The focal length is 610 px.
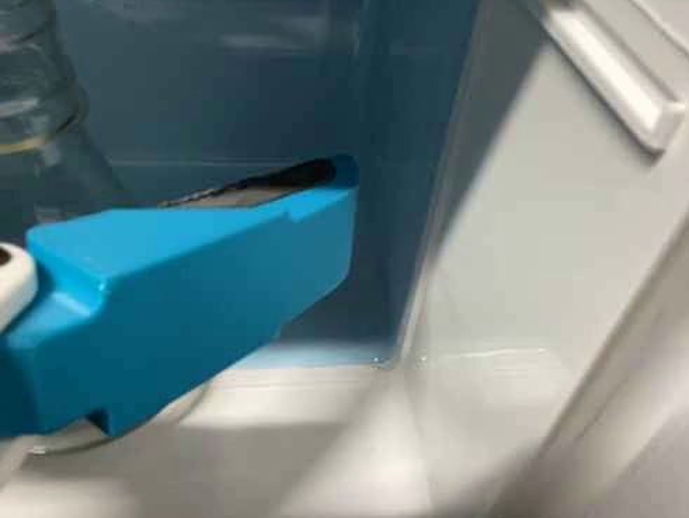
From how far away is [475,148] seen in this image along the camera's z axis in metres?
0.159

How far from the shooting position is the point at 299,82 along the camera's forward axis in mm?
272

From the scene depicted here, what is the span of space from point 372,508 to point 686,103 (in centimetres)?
13.6

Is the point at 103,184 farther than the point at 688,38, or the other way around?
the point at 103,184

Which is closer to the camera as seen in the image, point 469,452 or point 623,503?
point 623,503

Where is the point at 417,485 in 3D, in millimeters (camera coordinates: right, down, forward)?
(22, 66, 183)

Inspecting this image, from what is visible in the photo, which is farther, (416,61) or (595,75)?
(416,61)

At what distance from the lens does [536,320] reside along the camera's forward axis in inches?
5.09

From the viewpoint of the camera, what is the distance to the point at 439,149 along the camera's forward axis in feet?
0.605

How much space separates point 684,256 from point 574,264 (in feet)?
0.082

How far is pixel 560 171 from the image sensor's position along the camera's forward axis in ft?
0.387

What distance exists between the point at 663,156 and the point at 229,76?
0.696ft

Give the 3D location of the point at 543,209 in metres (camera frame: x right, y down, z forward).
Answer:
(0.041, -0.010, 0.125)

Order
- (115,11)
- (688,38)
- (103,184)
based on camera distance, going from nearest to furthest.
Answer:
1. (688,38)
2. (103,184)
3. (115,11)

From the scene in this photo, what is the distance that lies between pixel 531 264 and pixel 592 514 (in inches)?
2.18

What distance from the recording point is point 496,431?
0.493ft

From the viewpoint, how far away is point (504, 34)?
14.2 centimetres

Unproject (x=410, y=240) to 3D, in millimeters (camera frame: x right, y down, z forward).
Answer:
(23, -6, 213)

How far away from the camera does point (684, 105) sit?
0.280 feet

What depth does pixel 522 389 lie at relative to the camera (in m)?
0.136

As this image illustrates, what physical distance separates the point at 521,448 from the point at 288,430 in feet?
0.259

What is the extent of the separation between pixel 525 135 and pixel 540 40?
2.0 centimetres

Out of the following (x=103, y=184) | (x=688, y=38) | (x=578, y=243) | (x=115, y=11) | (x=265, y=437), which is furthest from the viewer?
(x=115, y=11)
